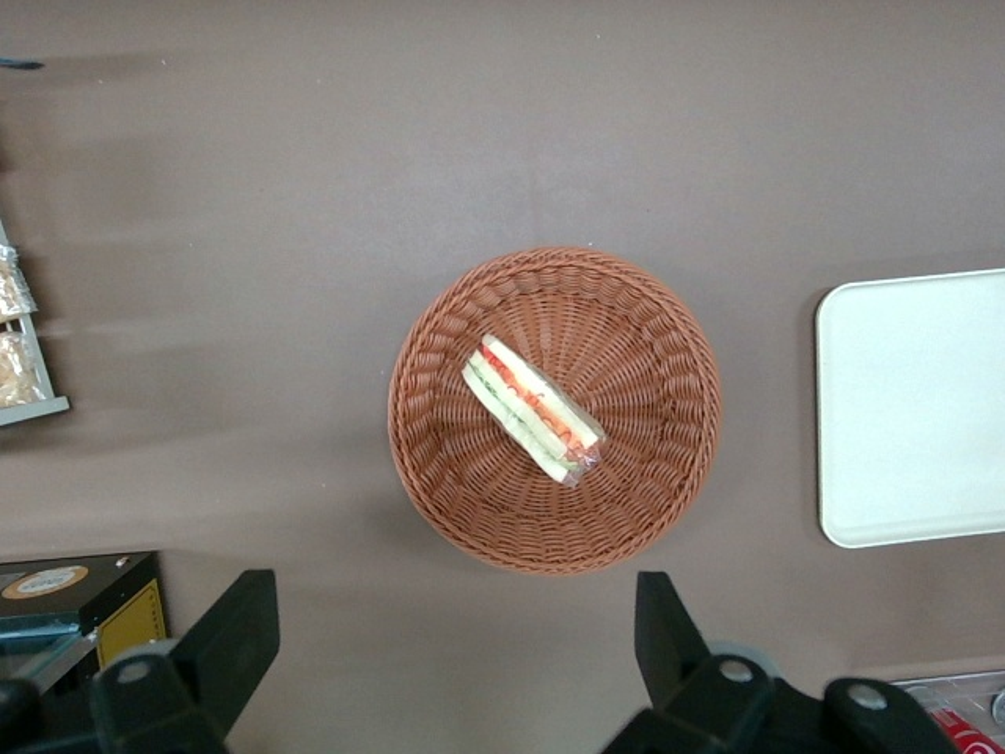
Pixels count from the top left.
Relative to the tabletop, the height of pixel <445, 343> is 2.6 centimetres.
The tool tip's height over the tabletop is 42.4 centimetres.
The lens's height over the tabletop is 57.9 centimetres.
